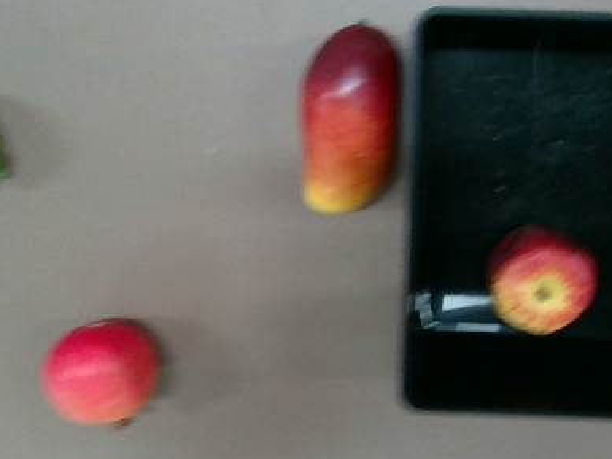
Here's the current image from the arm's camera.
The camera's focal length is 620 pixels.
> depth from camera for the point at <174, 167>
No need to be exact.
47 cm
> How far away does the point at <118, 3> sit from the point where this was shot? No need to be exact.
44 cm
> Need depth of the point at <178, 266> from the camera. No need to be exact.
49 cm
> Distance, the point at <174, 167> to the point at <118, 3>? No need to be exact.
11 cm
